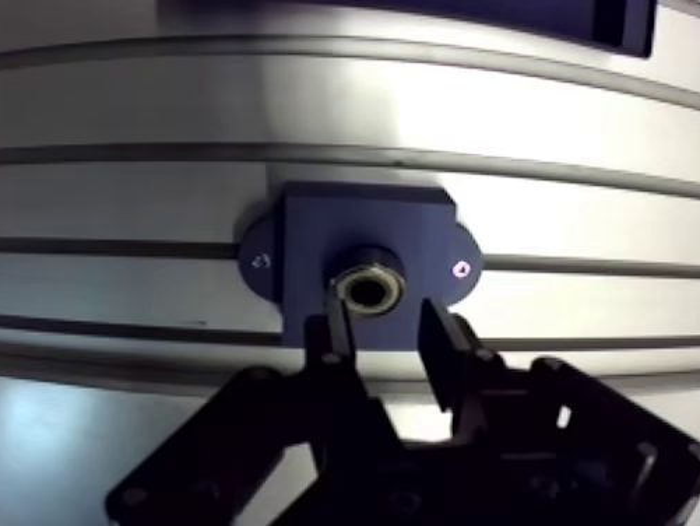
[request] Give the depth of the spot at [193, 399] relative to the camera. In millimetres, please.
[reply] Approx. 281 millimeters.
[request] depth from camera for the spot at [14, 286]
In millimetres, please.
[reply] Approx. 257 millimeters.
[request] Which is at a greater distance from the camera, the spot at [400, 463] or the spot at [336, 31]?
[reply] The spot at [336, 31].
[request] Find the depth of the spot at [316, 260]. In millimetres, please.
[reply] Approx. 237 millimeters.
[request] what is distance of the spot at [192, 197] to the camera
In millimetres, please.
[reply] Approx. 245 millimeters.
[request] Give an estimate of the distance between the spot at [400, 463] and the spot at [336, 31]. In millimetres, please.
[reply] Approx. 188 millimeters.
